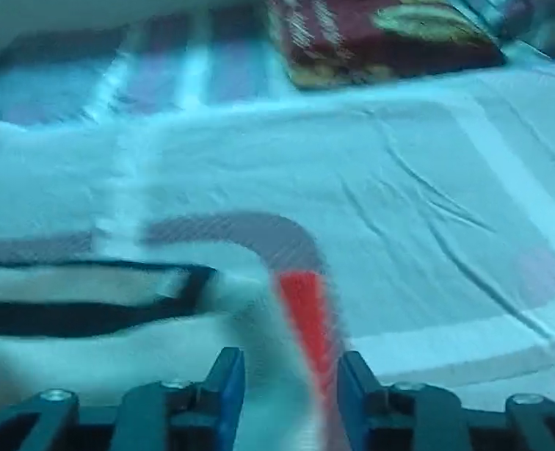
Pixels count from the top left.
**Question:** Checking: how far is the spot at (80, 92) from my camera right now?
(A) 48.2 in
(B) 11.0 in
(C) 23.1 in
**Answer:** A

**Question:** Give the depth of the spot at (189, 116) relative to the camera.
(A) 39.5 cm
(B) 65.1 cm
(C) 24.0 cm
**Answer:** A

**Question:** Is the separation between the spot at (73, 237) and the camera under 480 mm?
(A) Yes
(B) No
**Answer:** A

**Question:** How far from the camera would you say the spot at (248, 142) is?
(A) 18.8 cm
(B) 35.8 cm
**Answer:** B

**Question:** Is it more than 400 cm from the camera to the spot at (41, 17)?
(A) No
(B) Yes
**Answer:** A

